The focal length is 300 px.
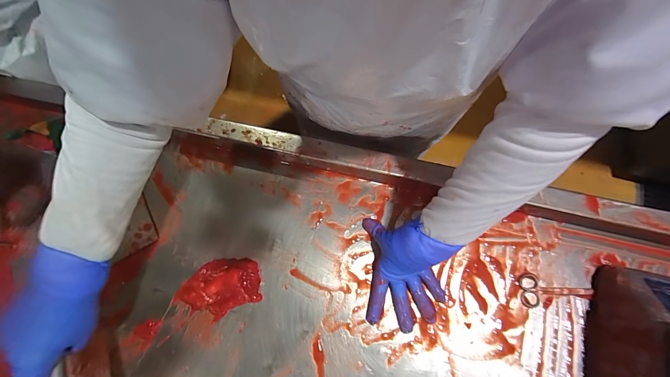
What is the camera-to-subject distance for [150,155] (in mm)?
367

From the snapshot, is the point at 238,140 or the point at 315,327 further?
the point at 238,140

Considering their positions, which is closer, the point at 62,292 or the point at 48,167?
the point at 62,292

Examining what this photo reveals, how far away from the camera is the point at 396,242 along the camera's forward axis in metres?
0.421

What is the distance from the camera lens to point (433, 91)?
0.888 ft

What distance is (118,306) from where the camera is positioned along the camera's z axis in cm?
50.2

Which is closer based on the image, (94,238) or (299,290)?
(94,238)

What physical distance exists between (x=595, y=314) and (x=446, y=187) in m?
0.346

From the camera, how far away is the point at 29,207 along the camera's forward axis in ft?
1.837

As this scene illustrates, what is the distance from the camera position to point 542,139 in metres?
0.252

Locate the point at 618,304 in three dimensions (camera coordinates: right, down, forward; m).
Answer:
(0.402, 0.165, 0.432)

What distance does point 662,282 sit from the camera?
17.10 inches

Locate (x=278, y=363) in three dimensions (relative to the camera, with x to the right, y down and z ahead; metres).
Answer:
(-0.086, 0.268, 0.468)

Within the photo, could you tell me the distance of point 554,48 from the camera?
215mm

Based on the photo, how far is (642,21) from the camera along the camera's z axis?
0.172m

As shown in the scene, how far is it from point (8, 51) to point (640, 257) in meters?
1.164

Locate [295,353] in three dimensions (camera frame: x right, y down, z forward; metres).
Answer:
(-0.061, 0.255, 0.470)

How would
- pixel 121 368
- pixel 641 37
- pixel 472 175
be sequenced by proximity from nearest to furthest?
pixel 641 37 → pixel 472 175 → pixel 121 368

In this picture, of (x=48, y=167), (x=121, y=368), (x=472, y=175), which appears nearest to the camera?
(x=472, y=175)

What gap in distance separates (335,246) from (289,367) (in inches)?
7.68

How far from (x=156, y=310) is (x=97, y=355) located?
95mm

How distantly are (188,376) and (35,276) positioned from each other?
265 mm

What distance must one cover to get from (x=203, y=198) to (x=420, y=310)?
41.6cm
